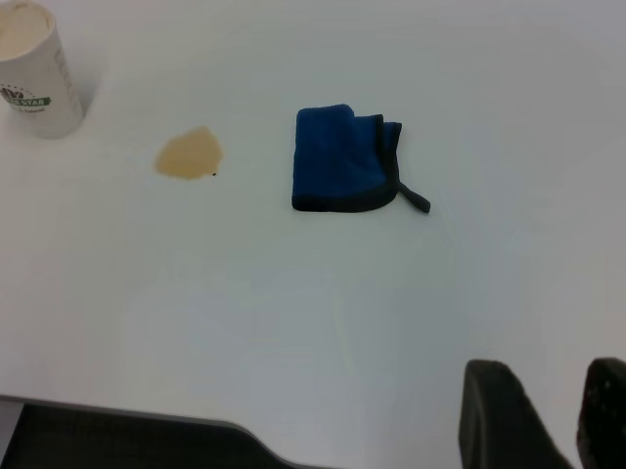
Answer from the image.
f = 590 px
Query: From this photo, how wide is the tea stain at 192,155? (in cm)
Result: Approximately 6.8 cm.
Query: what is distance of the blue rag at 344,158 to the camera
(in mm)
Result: Approximately 591 mm.
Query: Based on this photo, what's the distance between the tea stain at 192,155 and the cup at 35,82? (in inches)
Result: Approximately 6.2 in.
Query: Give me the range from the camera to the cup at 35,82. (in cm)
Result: Approximately 55.8 cm.
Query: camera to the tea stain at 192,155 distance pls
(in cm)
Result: Approximately 61.3 cm.
